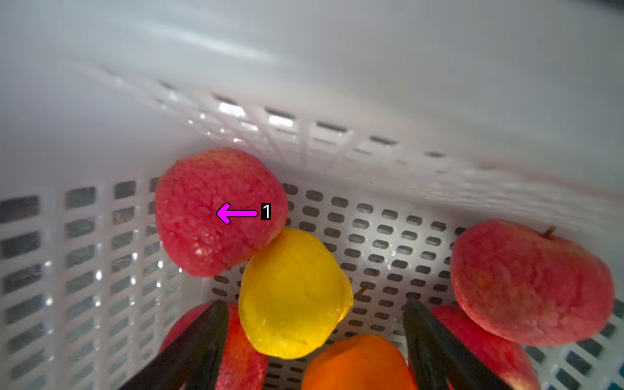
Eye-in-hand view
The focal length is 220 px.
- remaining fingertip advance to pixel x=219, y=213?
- 0.7 centimetres
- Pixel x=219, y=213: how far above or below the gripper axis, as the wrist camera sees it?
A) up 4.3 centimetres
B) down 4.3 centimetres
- A
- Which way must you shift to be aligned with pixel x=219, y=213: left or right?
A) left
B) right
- A
